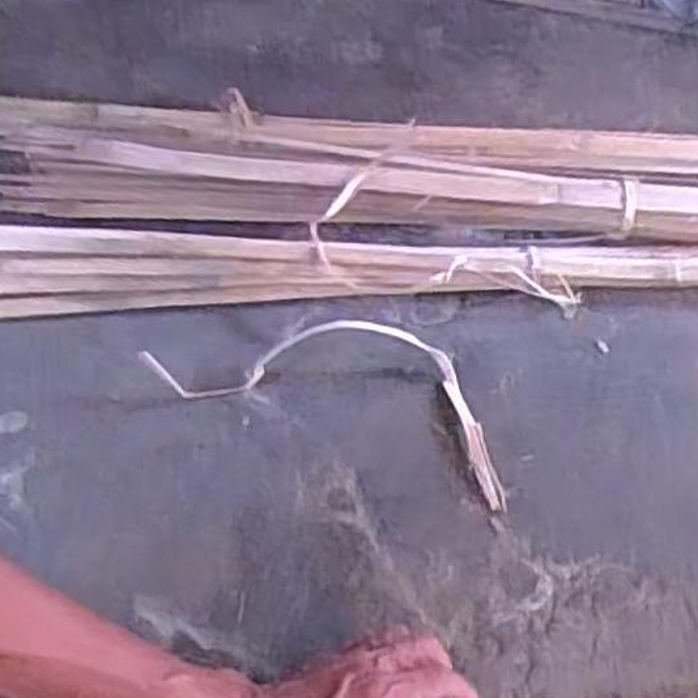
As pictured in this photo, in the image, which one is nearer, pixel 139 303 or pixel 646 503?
pixel 646 503

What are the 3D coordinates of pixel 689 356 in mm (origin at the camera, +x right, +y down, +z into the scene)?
(300, 7, 799)

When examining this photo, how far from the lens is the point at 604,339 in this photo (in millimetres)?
807

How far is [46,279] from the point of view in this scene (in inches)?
32.52

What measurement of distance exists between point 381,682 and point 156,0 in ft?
3.46

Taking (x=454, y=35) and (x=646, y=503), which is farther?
(x=454, y=35)

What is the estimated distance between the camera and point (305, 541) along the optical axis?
27.03 inches

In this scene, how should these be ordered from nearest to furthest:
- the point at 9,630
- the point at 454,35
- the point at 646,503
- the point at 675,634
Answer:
the point at 9,630
the point at 675,634
the point at 646,503
the point at 454,35

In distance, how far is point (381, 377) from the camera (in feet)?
2.55

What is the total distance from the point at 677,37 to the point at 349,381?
68.3 centimetres

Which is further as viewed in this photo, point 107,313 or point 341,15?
point 341,15

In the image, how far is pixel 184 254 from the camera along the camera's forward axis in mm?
826

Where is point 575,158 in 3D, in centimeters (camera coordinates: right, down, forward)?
(23.2, -19.4, 93.6)

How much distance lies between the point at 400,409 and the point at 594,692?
26.5 cm

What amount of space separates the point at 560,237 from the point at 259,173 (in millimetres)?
289

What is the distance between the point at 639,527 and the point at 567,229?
30.3 cm

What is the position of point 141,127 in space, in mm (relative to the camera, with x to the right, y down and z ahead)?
(-212, -226, 932)

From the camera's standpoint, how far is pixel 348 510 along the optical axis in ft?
2.27

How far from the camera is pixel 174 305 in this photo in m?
0.82

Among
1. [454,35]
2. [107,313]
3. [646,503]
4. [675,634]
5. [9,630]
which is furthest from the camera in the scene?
[454,35]

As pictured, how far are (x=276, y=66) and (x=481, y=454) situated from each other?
70.0cm

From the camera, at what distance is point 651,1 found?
118.1 cm

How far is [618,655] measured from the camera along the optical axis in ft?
2.06
